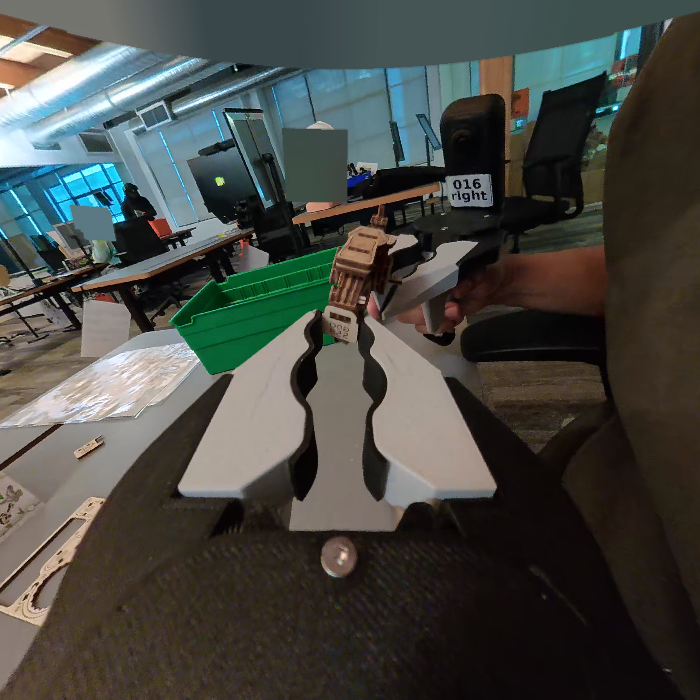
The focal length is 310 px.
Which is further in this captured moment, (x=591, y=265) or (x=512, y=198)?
(x=512, y=198)

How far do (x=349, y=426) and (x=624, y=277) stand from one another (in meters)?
0.243

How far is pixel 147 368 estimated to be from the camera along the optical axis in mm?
556

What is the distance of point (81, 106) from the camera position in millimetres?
4597

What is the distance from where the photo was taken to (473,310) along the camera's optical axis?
31.4 centimetres

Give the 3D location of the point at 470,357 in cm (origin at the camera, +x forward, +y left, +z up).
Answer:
(35.2, -13.6, -0.8)

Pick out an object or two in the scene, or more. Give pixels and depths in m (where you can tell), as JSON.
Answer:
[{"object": "partly built wooden model", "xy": [360, 272], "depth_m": 0.129}, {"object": "clear plastic sheet", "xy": [105, 384]}, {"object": "green bin", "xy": [256, 316], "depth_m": 0.433}]

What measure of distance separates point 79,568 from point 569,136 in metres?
2.293

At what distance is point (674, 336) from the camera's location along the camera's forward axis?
15.4 cm

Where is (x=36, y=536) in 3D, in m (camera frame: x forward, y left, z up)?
(0.283, 0.290, -0.172)

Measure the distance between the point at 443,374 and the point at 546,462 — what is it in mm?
135

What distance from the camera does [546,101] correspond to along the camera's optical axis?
181.6cm

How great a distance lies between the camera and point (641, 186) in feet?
0.601

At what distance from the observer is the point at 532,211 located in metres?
1.806

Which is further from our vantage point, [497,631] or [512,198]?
[512,198]

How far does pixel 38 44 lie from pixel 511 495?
617.2 cm

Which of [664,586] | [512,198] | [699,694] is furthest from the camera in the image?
[512,198]

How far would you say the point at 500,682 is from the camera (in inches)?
1.56
